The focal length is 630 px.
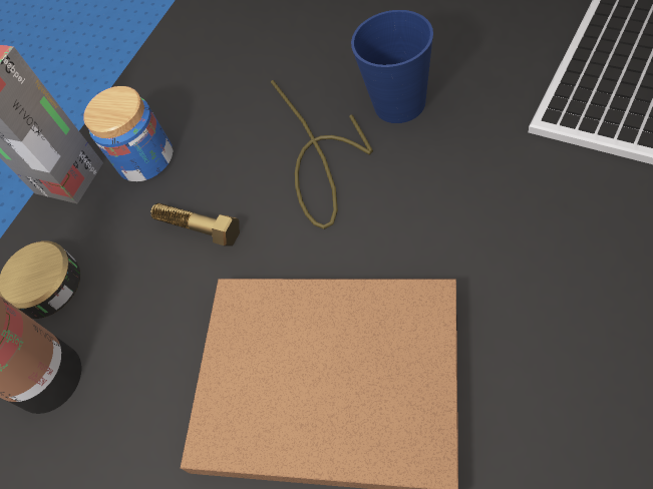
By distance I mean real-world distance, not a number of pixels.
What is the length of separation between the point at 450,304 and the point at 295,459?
196 millimetres

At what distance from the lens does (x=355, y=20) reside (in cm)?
84.5

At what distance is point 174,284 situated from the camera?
0.681m

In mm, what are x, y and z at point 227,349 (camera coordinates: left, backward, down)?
(95, -602, 101)

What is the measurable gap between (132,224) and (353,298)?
29.5cm

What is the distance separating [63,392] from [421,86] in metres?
0.494

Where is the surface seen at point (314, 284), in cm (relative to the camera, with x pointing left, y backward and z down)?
(1.2, -62.2, 3.9)

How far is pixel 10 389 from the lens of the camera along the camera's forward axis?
1.872ft

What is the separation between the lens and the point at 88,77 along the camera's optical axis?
6.664 ft

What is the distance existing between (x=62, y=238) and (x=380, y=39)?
0.440 metres

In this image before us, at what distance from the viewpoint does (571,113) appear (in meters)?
0.683

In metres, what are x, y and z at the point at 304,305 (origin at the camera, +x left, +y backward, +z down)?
(0.022, -0.612, 0.059)

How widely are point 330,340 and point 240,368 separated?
0.089 meters

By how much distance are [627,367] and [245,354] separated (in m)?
0.336

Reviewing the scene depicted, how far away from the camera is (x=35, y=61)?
6.993ft

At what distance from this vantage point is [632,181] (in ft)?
2.114

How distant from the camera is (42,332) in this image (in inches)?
23.41

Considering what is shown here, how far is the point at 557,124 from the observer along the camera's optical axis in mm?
680
